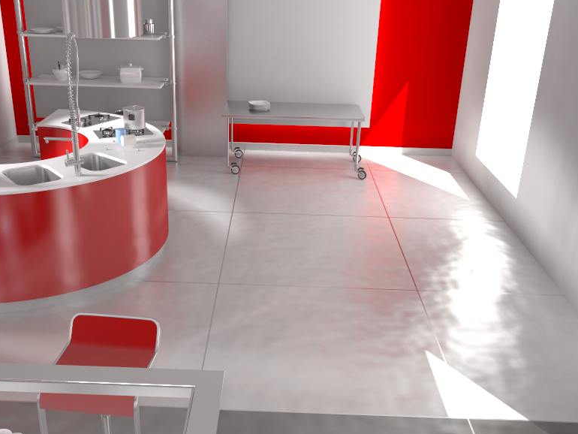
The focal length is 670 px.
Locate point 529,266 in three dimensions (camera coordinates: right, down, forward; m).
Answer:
(1.97, 0.41, 5.51)

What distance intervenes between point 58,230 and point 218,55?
3870 millimetres

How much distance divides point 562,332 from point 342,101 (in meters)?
4.19

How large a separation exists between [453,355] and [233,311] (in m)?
1.50

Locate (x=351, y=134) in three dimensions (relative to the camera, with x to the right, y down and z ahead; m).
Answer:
(0.74, -0.97, 7.98)

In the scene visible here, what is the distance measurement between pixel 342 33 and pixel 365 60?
403 mm

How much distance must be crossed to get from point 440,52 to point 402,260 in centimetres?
352

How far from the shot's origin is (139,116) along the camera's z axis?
18.0ft

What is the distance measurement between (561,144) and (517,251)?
1020 millimetres

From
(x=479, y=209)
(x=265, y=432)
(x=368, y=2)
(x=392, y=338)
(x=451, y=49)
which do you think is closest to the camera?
(x=265, y=432)

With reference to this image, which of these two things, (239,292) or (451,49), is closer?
(239,292)

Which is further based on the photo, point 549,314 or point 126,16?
point 126,16

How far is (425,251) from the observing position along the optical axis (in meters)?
5.70

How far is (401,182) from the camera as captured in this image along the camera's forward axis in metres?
7.45

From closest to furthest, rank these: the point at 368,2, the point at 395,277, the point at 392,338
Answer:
the point at 392,338 → the point at 395,277 → the point at 368,2

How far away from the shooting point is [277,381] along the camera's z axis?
3.87m

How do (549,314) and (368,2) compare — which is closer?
(549,314)

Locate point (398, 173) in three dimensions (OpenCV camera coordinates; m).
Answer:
(1.27, -0.50, 7.76)

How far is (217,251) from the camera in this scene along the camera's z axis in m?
5.53

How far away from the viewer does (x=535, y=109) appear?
581 cm

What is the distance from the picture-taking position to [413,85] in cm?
818

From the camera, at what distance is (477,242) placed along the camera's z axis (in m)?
5.95

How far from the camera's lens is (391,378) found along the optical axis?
396 cm
